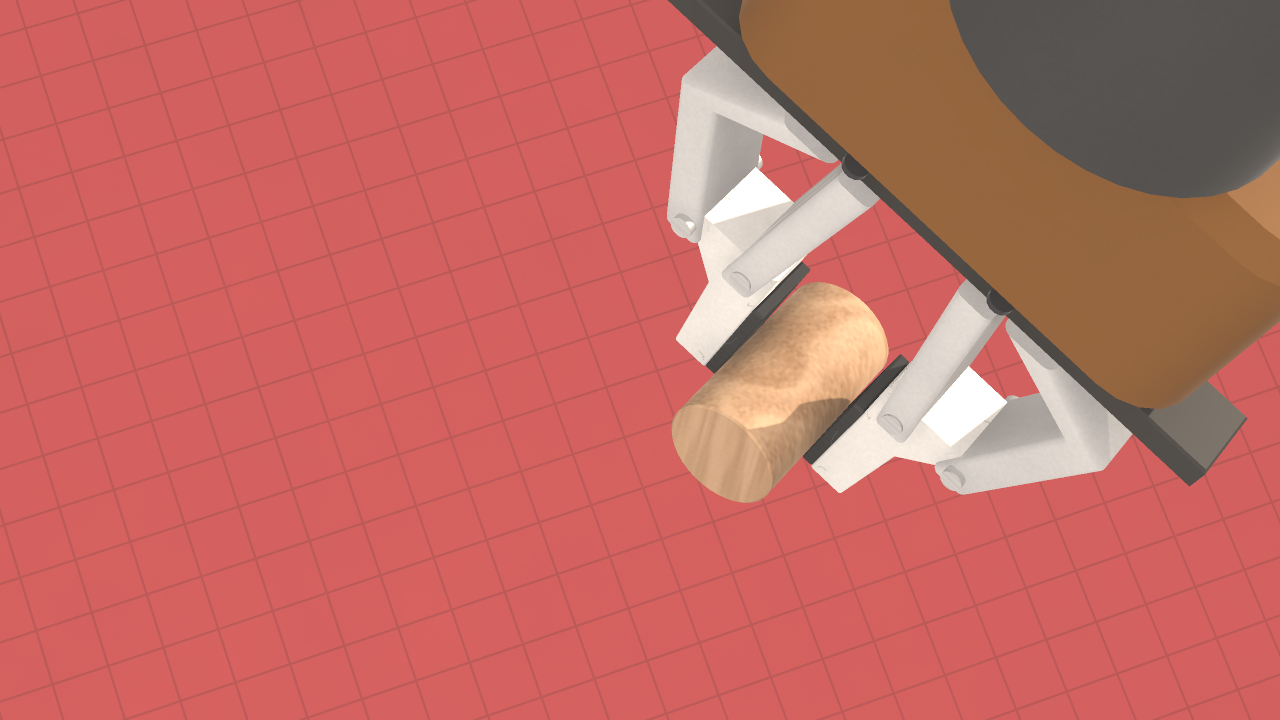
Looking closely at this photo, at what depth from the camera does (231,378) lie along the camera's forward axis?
1.446 metres

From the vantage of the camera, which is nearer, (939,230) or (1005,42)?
(1005,42)

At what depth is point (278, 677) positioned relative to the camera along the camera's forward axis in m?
1.404

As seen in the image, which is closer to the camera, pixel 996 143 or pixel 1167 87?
pixel 1167 87

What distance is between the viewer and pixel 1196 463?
44.8 cm

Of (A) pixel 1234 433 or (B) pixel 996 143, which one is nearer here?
(B) pixel 996 143

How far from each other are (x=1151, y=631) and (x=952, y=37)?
3.553 feet

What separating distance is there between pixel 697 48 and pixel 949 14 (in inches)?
44.07

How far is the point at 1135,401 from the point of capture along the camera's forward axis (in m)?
0.441

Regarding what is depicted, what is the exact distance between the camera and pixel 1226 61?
0.367 m

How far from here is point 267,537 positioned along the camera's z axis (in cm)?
142.4

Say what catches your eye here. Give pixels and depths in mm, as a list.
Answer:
- cylinder (780,392): 502 mm

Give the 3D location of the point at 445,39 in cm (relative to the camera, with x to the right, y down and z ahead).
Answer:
(-11.2, -18.5, 151.2)

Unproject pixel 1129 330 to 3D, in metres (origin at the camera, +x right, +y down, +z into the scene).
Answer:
(0.080, -0.005, 0.429)

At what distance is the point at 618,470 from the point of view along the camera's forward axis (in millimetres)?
1451

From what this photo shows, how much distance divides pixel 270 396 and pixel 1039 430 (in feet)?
3.323

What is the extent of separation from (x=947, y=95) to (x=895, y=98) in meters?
0.011

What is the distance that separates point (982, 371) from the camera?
4.872 feet
